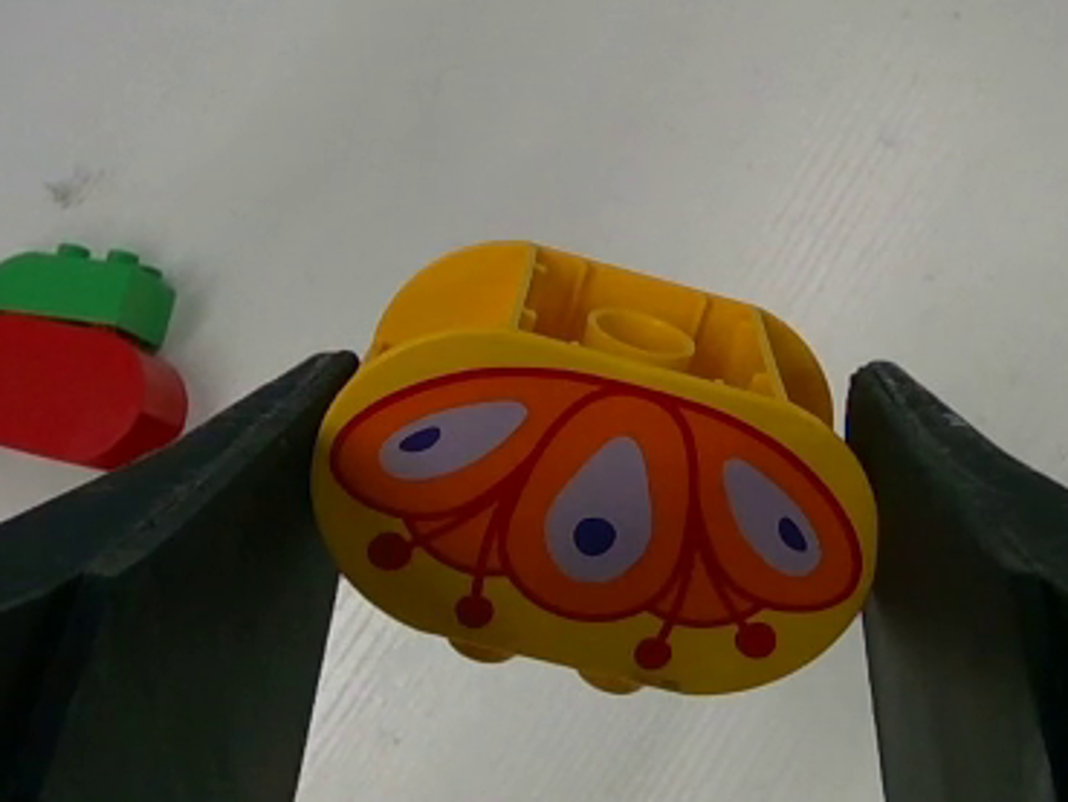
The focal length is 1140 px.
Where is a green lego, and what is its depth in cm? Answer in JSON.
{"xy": [111, 290], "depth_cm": 33.4}
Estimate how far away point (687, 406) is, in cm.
11.5
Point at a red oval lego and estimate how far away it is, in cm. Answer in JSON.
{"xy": [65, 392], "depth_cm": 32.4}
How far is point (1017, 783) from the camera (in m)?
0.08
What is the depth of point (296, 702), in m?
0.12
